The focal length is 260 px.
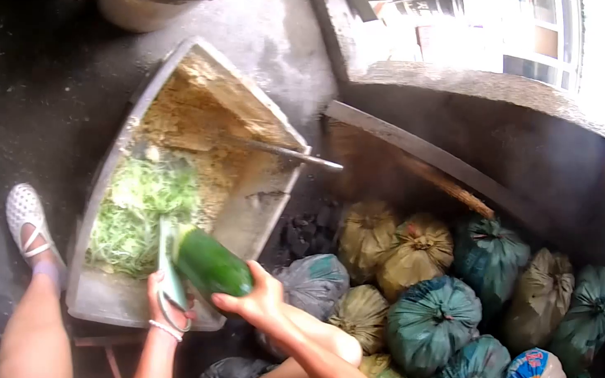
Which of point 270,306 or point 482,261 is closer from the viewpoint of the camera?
point 270,306

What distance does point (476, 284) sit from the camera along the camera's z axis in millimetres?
673

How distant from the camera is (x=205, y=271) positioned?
382 millimetres

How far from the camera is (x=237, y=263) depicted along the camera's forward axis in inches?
15.81

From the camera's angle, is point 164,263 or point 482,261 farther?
point 482,261

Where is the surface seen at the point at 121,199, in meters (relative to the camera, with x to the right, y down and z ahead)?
(-0.348, 0.015, 0.400)

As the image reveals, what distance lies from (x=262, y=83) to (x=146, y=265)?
0.542m

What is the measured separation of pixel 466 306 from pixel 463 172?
0.427 metres

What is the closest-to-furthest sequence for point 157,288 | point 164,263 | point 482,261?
point 157,288
point 164,263
point 482,261

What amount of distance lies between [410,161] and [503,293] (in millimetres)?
604

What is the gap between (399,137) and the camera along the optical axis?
30.53 inches

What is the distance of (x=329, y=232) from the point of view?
40.41 inches

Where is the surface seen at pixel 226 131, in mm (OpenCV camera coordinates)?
(-167, -130, 539)

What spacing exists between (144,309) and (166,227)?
183 millimetres

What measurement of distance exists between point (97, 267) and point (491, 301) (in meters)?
1.158

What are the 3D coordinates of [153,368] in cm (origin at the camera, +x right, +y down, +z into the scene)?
(-22.2, 26.1, 25.6)

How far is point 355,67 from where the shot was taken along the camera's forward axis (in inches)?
34.55

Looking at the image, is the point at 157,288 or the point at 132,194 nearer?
the point at 157,288

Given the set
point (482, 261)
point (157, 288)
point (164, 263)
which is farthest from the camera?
point (482, 261)

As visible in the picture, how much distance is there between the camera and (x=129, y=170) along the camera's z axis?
408 mm

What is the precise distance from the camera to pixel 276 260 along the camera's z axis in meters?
0.896

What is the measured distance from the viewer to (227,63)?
0.358 metres

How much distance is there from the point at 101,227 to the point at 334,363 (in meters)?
0.471
